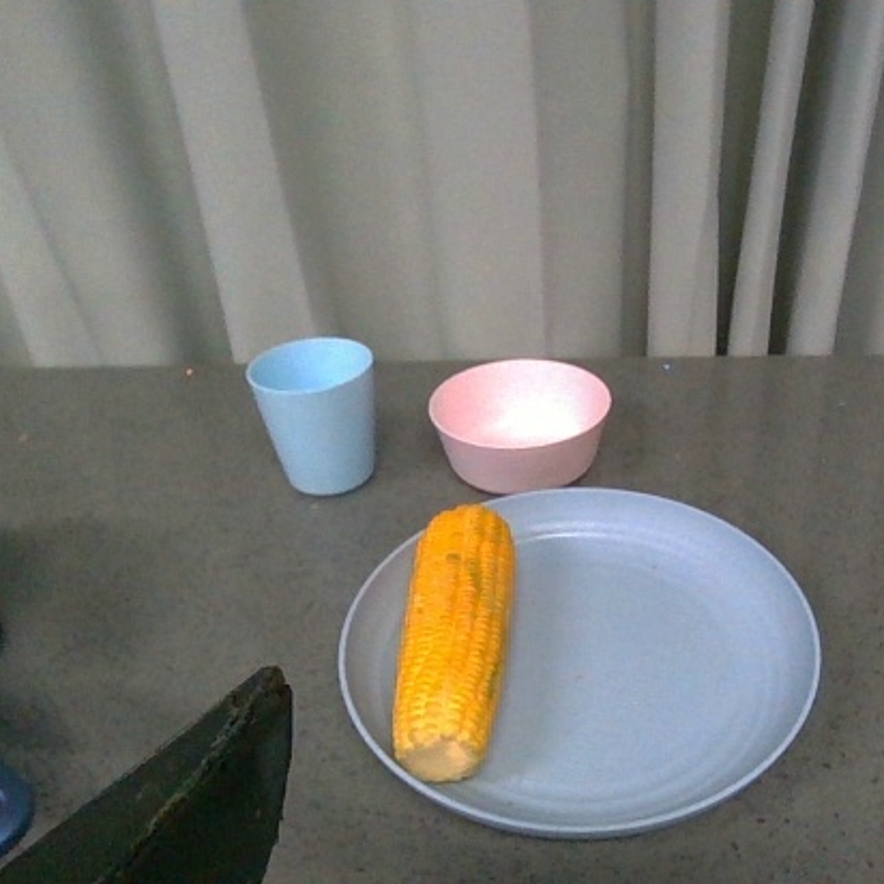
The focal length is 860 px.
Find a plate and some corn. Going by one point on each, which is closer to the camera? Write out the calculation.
Plate: at (664, 640), depth: about 43.1 cm
Corn: at (453, 640), depth: about 37.2 cm
Depths: 37.2 < 43.1
Closer: corn
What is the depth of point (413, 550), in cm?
45.8
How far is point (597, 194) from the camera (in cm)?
66.0
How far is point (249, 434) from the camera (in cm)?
62.0
